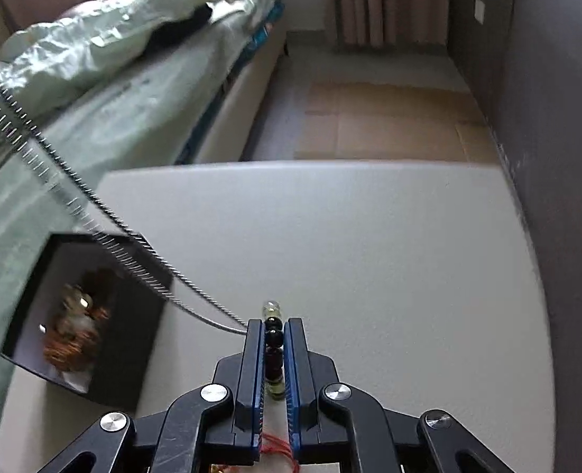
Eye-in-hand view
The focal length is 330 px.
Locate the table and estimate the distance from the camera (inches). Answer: 373,263, 9.2 in
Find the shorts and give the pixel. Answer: no shorts in this image
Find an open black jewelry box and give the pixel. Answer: 83,316
